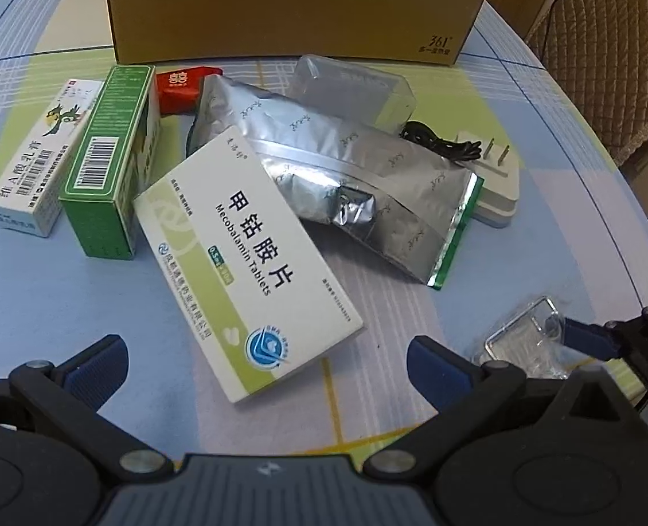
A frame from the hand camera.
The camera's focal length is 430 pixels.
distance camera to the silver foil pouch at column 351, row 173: 23.3 cm
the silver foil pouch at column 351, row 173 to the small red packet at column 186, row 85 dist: 15.0 cm
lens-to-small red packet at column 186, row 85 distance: 28.4 cm
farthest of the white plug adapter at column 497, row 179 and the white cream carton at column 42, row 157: the white plug adapter
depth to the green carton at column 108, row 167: 19.1 cm
